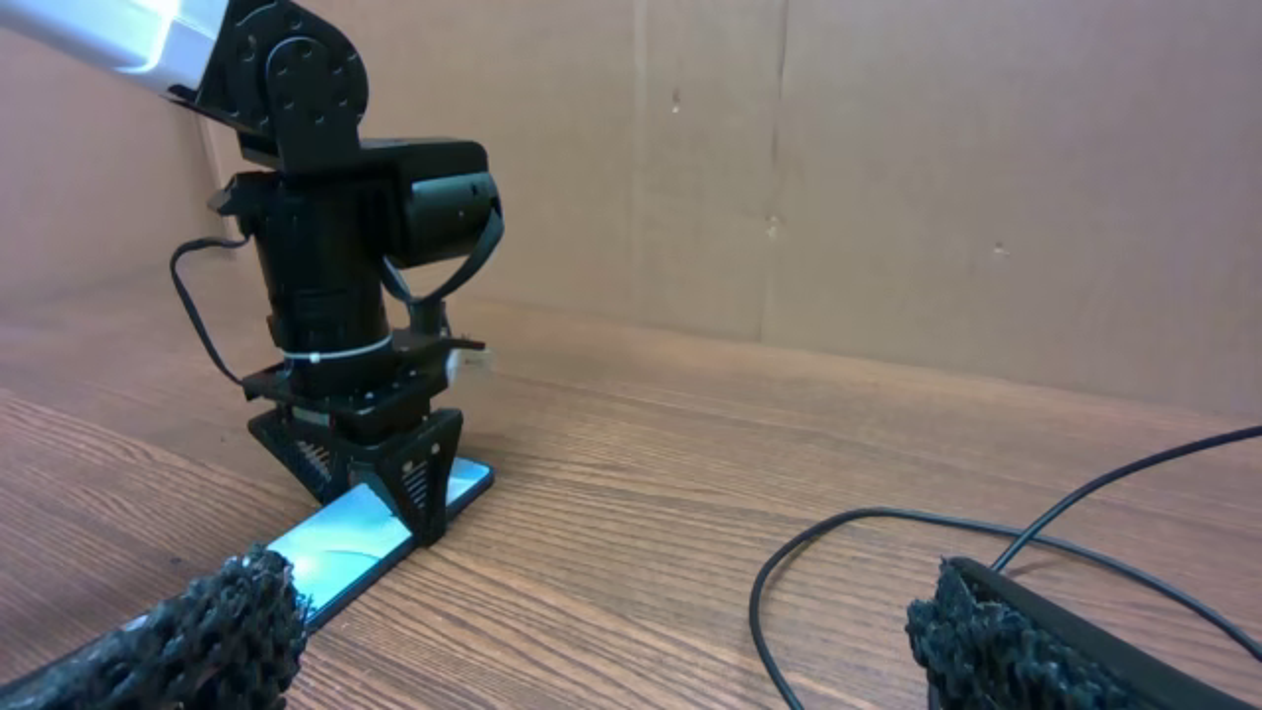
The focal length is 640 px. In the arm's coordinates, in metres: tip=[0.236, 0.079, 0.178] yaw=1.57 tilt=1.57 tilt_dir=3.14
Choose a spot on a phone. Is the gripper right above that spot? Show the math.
Phone: at (365, 523)
Where the gripper would land: below the image
Gap right in the image ≈ -0.160 m
Gap up in the image ≈ 0.233 m
Image right, in the arm's axes = (cos(yaw), sin(yaw)) = (cos(1.57), sin(1.57)) = (0.001, 1.000)
Image up, in the arm's axes = (-sin(yaw), cos(yaw)) = (-1.000, 0.001)
Move = gap right × image right + gap up × image up = -0.160 × (0.001, 1.000) + 0.233 × (-1.000, 0.001) = (-0.233, -0.160) m
Goal = tip + move = (0.236, 0.079) + (-0.233, -0.160) = (0.003, -0.081) m
Distance to move = √((-0.233)² + (-0.160)²) = 0.283 m
Lined up (within 0.02 m)? 0.283 ≥ 0.02, so no
